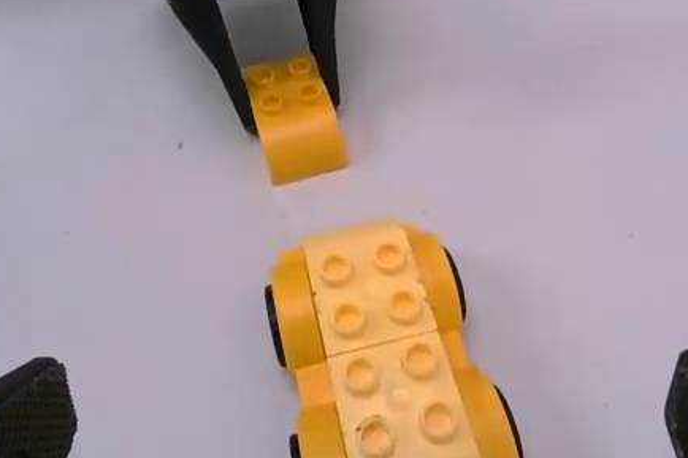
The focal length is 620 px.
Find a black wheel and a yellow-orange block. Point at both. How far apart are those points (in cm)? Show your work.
Black wheel: pixel (292, 441), depth ≈ 16.7 cm
Yellow-orange block: pixel (292, 106), depth ≈ 25.0 cm
Gap across the image ≈ 9.8 cm
Depth gap = 25.0 - 16.7 = 8.3 cm
Total distance = √(gap across the image² + depth gap²) = √(9.8² + 8.3²) = 12.8 cm
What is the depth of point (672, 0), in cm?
31.8
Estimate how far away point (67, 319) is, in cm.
21.8
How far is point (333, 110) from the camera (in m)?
0.249
